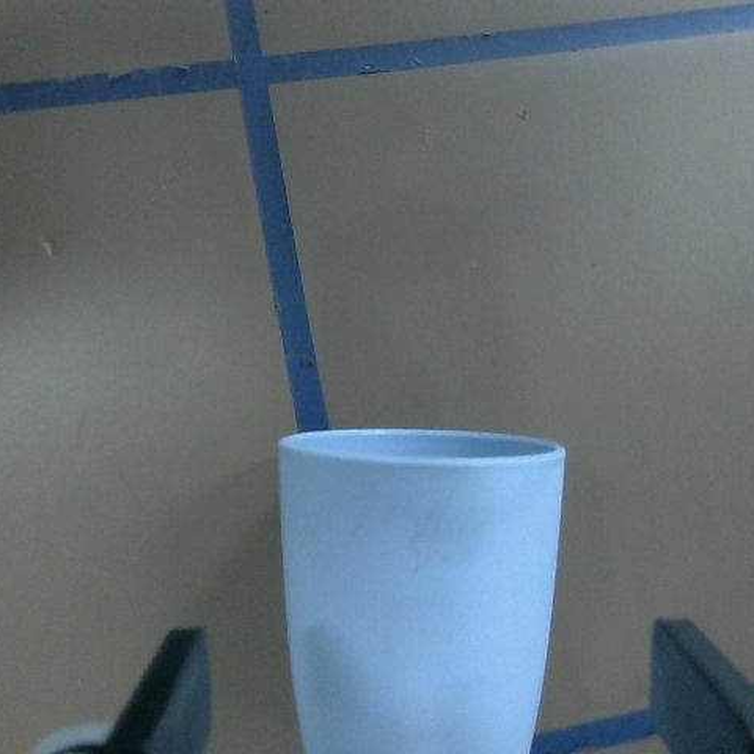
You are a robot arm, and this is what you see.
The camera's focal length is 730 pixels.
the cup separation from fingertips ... 2.4 cm
